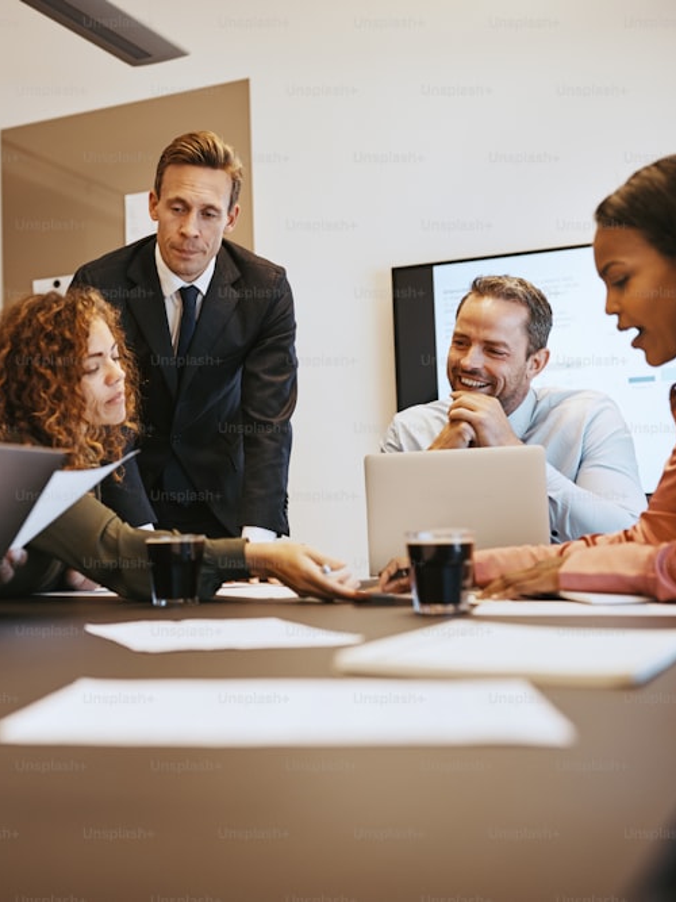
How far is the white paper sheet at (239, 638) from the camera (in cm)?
114.2
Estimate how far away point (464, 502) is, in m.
1.863
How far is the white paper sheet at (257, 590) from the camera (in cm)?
177.5
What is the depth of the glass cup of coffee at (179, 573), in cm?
155.9
